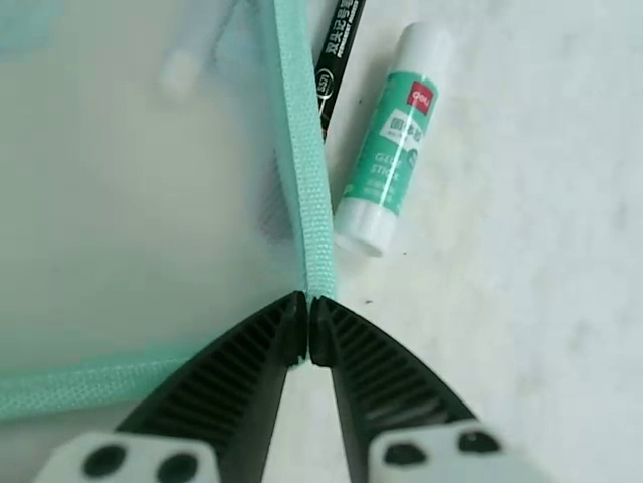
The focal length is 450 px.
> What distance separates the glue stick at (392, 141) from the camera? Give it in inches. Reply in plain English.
From the viewpoint of this photo, the glue stick at (392, 141) is 6 in away.
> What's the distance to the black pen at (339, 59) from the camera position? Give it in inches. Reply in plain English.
In this image, the depth of the black pen at (339, 59) is roughly 7 in.
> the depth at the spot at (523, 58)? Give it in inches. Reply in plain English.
In this image, the depth of the spot at (523, 58) is roughly 7 in.
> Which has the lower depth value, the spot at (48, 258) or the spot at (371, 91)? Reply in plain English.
From the camera's viewpoint, the closer of the spot at (48, 258) and the spot at (371, 91) is the spot at (48, 258).
